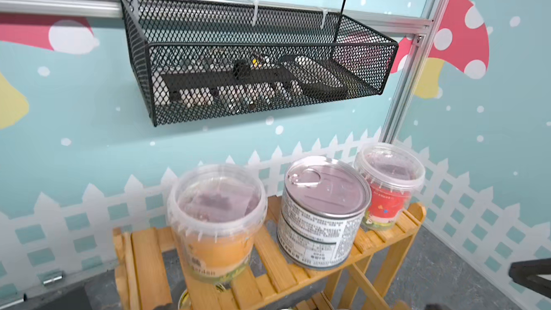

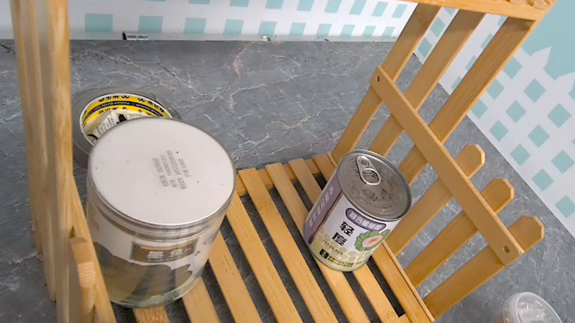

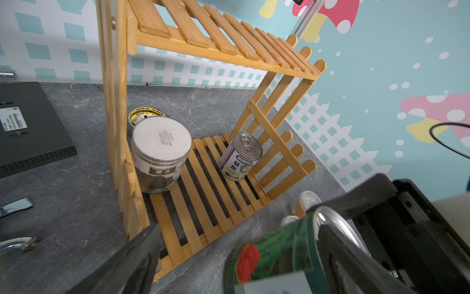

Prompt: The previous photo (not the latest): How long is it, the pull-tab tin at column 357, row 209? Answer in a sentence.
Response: Tip to tip, the pull-tab tin at column 357, row 209 measures about 4 inches.

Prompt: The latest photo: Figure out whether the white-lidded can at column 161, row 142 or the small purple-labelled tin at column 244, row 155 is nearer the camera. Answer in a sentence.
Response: Looking at the small purple-labelled tin at column 244, row 155 and the white-lidded can at column 161, row 142, what sits nearer the lens is the white-lidded can.

